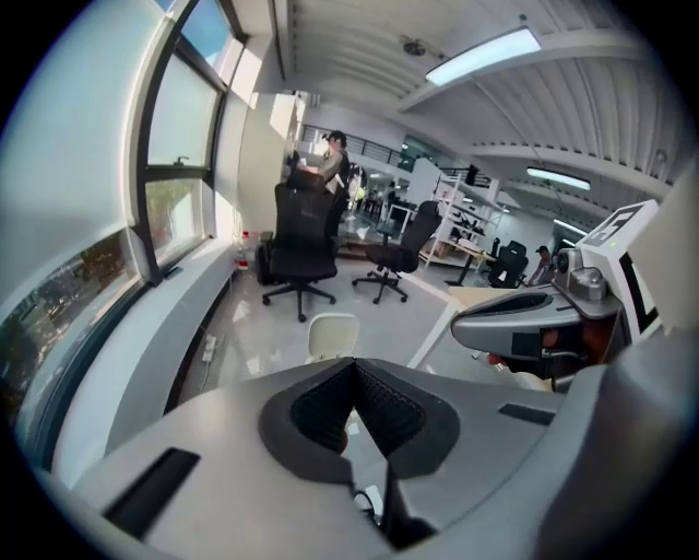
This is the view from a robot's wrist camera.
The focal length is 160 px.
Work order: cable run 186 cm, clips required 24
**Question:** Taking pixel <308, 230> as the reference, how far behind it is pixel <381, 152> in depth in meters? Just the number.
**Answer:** 2.57

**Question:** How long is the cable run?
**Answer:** The cable run is 186 cm.

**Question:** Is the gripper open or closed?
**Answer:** The gripper looks closed, with its jaw tips meeting.

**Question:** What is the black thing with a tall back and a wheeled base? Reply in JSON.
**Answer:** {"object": "office chair"}

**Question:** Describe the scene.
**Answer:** A fisheye view shows a bright office or workshop with large windows along the left and a ribbed white ceiling with long lights. Several dark office chairs stand on a pale floor, and a few people are in the background. Grey gripper parts with black pads fill the foreground, and another similar device is on the right.

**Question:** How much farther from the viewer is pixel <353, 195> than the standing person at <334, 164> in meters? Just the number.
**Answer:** 0.25

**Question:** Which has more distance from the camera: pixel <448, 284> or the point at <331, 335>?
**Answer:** pixel <448, 284>

